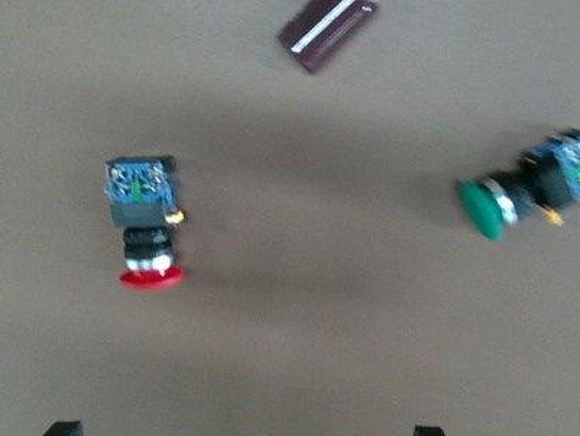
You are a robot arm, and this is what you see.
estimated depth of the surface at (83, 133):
345mm
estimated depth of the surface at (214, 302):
373mm
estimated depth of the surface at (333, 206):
352mm
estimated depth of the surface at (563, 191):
319mm
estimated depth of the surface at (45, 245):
365mm
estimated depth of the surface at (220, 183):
351mm
